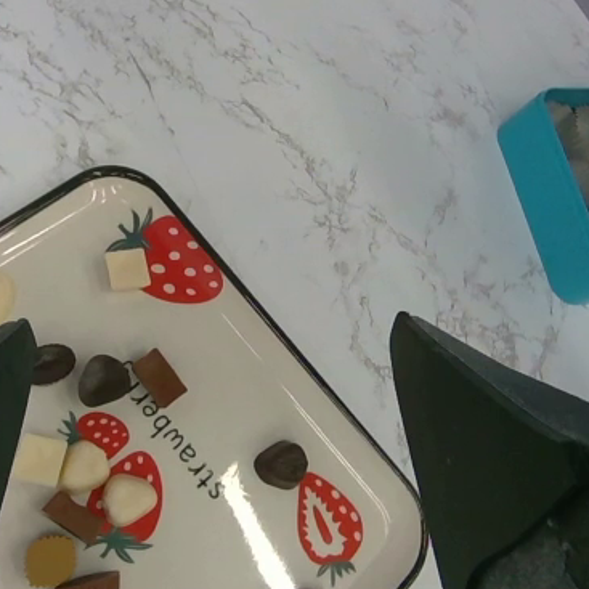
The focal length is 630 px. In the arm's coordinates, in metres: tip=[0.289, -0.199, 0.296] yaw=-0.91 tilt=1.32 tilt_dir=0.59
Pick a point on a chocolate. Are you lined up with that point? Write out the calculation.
Chocolate: pixel (154, 373)
Where the gripper would land if lowered straight down: (110, 462)
Error right in the image ≈ 0.024 m
Error up in the image ≈ 0.056 m
Image right, in the arm's axes = (cos(yaw), sin(yaw)) = (cos(-0.91), sin(-0.91)) = (0.614, -0.790)
Image up, in the arm's axes = (-sin(yaw), cos(yaw)) = (0.790, 0.614)
Move = error right * image right + error up * image up = 0.024 * (0.614, -0.790) + 0.056 * (0.790, 0.614) = (0.059, 0.015) m
Goal = tip + move = (0.289, -0.199) + (0.059, 0.015) = (0.348, -0.184) m
Distance to move = sqrt(0.059^2 + 0.015^2) = 0.061 m
Lined up (within 0.02 m)? 0.061 >= 0.02, so no
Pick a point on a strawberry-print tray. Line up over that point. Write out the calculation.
Strawberry-print tray: pixel (230, 543)
Where the gripper would land if lowered straight down: (110, 462)
Error right in the image ≈ 0.079 m
Error up in the image ≈ -0.046 m
Image right, in the arm's axes = (cos(yaw), sin(yaw)) = (cos(-0.91), sin(-0.91)) = (0.614, -0.790)
Image up, in the arm's axes = (-sin(yaw), cos(yaw)) = (0.790, 0.614)
Move = error right * image right + error up * image up = 0.079 * (0.614, -0.790) + (-0.046) * (0.790, 0.614) = (0.012, -0.091) m
Goal = tip + move = (0.289, -0.199) + (0.012, -0.091) = (0.301, -0.290) m
Distance to move = sqrt(0.012^2 + (-0.091)^2) = 0.092 m
Lined up before the move (within 0.02 m)? 0.092 >= 0.02, so no
